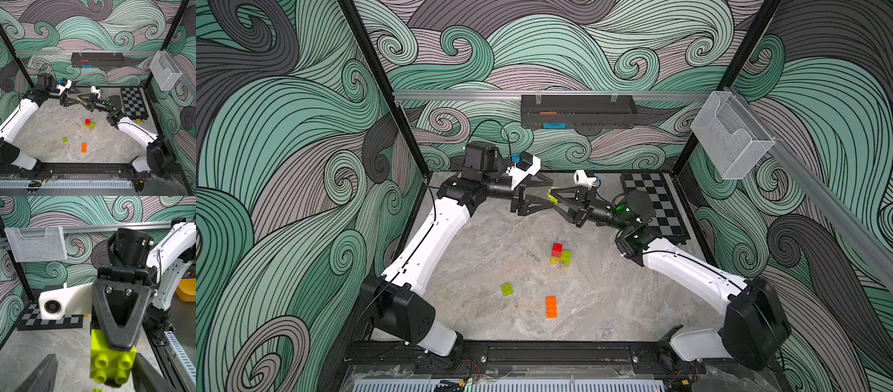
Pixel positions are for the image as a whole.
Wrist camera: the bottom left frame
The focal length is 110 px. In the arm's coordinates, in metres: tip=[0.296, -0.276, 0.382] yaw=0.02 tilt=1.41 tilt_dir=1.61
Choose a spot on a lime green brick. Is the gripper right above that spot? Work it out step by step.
Lime green brick: pixel (111, 365)
Where the gripper would land: (93, 358)
Error right in the image ≈ 0.015 m
Error up in the image ≈ -0.010 m
Image right, in the arm's axes = (cos(yaw), sin(yaw)) = (cos(0.02), sin(0.02)) = (1.000, 0.020)
Image up, in the arm's axes = (-sin(yaw), cos(yaw)) = (-0.020, 1.000)
Move = error right * image right + error up * image up = 0.015 * (1.000, 0.020) + (-0.010) * (-0.020, 1.000) = (0.015, -0.010) m
Target = tip + move = (0.296, -0.276) + (0.015, -0.010) = (0.311, -0.286) m
Distance to move = sqrt(0.015^2 + (-0.010)^2) = 0.018 m
Lined up (within 0.02 m)? 0.018 < 0.02, so yes
